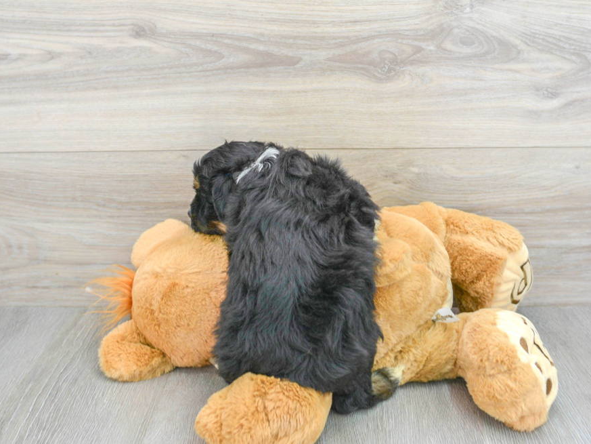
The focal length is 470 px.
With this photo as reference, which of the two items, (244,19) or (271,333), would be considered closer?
(271,333)

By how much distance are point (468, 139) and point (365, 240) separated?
1.27ft

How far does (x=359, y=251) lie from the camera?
2.13 ft

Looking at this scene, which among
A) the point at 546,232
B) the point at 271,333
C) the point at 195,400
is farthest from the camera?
the point at 546,232

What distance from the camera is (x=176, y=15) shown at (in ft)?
2.85

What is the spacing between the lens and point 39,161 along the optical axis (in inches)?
38.5

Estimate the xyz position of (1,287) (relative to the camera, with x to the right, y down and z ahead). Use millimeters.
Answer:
(-672, 150, 1094)

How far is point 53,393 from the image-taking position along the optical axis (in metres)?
0.83

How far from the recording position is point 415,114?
896mm

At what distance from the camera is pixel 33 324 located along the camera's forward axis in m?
1.04

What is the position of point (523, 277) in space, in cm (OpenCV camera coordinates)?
(42, 10, 86)

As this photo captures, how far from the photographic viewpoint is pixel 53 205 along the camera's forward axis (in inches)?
39.8

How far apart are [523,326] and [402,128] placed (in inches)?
16.4

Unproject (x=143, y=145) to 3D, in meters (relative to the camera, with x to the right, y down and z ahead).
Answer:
(-0.30, -0.15, 0.94)

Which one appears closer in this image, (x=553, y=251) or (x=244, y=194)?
(x=244, y=194)

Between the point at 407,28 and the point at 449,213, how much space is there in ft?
1.15

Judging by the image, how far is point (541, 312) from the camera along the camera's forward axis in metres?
1.01

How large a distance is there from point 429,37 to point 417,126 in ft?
0.53

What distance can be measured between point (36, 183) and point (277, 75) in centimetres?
55

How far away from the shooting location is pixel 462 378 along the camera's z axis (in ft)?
2.68

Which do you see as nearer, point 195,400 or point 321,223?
point 321,223

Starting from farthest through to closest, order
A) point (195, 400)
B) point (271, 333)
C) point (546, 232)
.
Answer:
1. point (546, 232)
2. point (195, 400)
3. point (271, 333)

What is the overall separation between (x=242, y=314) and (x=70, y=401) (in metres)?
0.39
